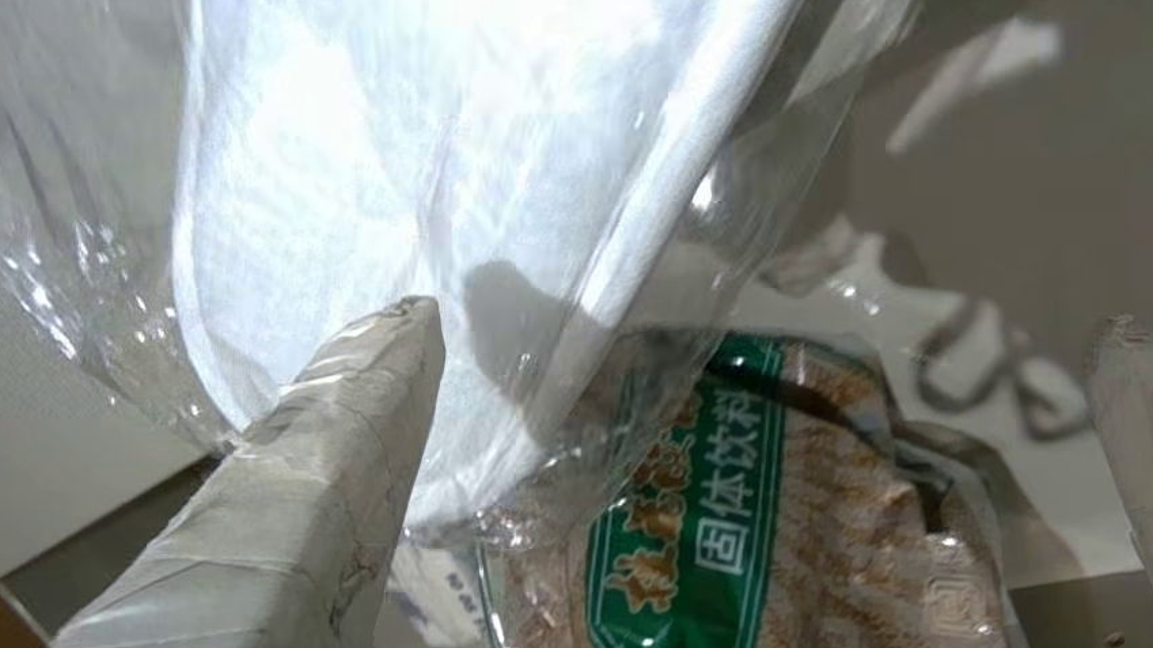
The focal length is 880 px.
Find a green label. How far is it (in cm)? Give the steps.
Pixel: (681, 544)
Endpoints: (610, 508), (773, 531)
Size in pixels = √((773 - 610)² + (531 - 508)²) = 165 px
Actual size ≈ 6.2 cm
Depth = focal length × actual size / size in pixels = 880 × 6.2 / 165 = 33.1 cm
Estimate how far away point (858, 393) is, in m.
0.38
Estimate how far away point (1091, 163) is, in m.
0.31
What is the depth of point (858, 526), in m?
0.34
